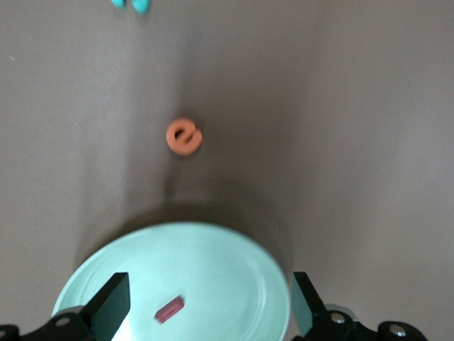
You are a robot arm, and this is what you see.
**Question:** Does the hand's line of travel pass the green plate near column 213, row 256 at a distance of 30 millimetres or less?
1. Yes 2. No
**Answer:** 1

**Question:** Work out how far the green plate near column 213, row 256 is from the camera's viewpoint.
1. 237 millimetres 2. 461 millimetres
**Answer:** 1

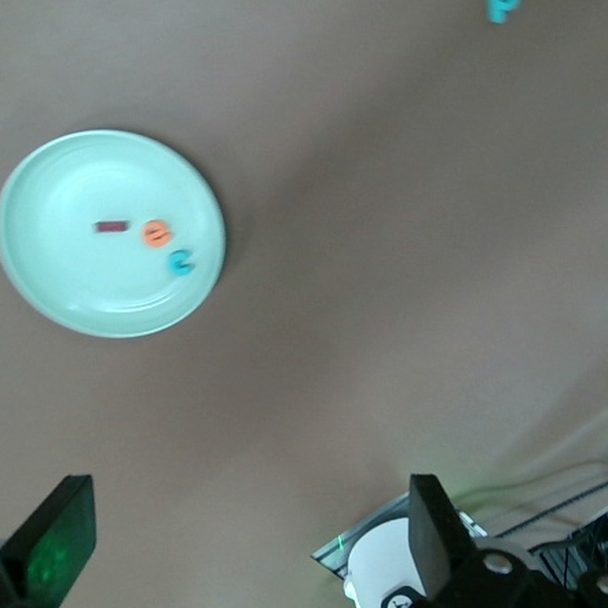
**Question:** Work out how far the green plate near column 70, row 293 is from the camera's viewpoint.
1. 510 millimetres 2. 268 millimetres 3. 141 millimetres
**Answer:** 1

